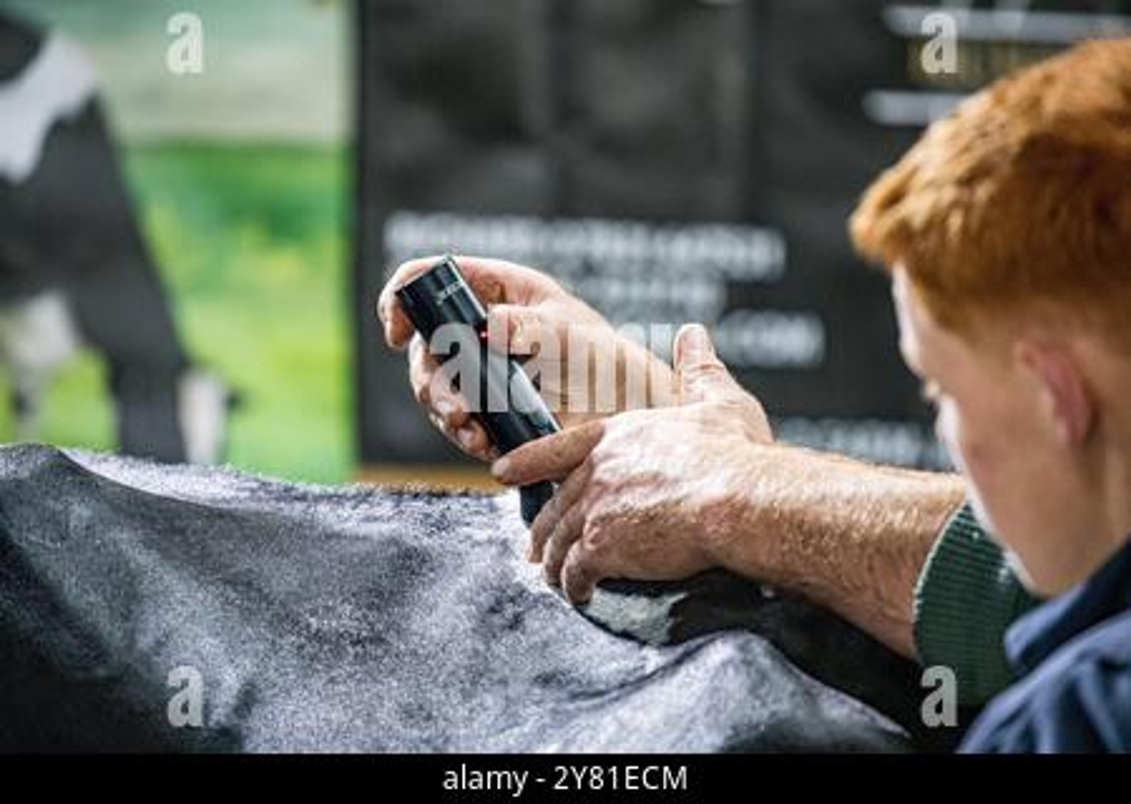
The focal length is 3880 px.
Looking through the camera, the black electric clipper @ x=493, y=370 is about 2.03 m away.
